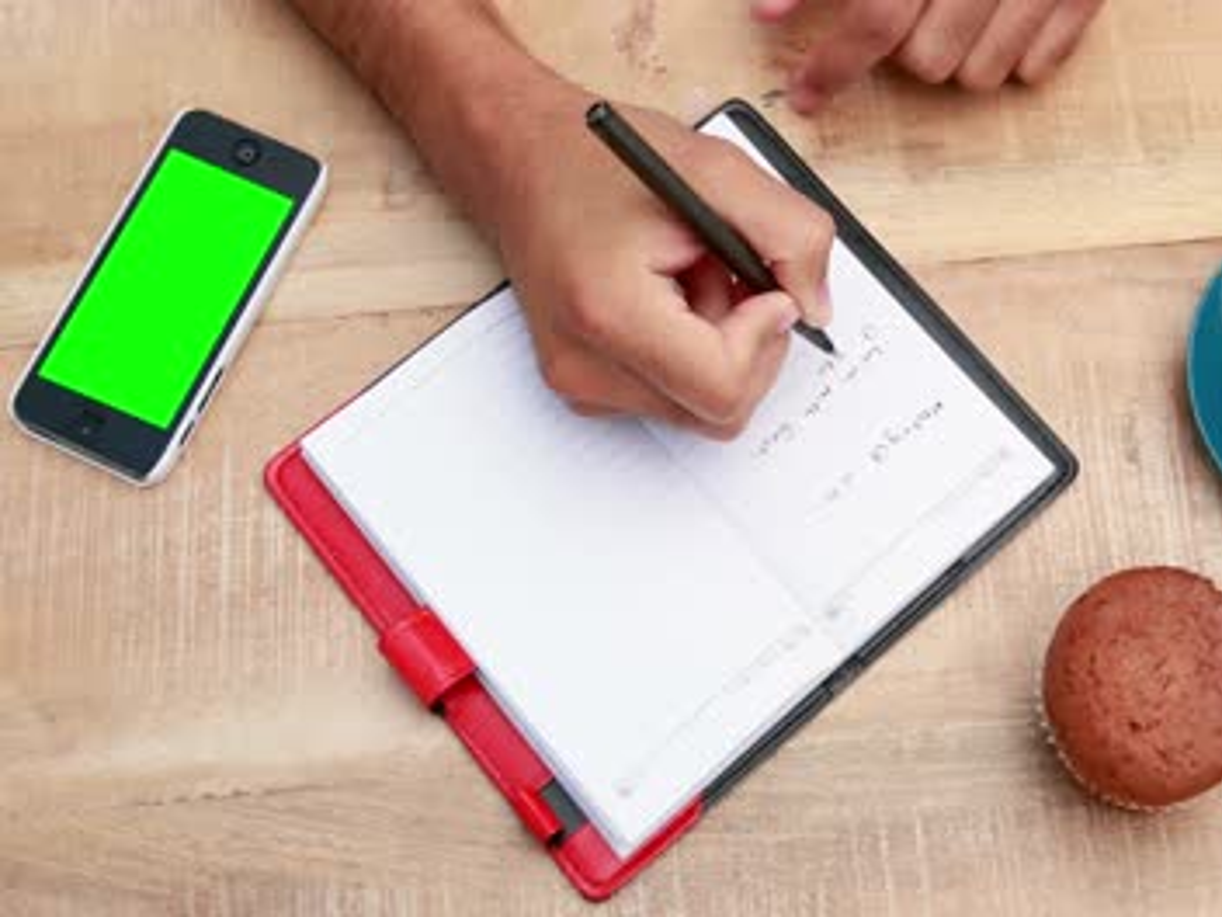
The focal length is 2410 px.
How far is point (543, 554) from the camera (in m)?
0.83
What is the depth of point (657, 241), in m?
0.80
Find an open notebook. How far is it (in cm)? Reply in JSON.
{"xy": [678, 533], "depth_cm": 83.7}
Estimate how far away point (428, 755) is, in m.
0.83
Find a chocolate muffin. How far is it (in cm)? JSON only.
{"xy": [1154, 686], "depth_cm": 77.2}
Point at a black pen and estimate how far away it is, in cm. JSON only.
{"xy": [689, 206], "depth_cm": 78.2}
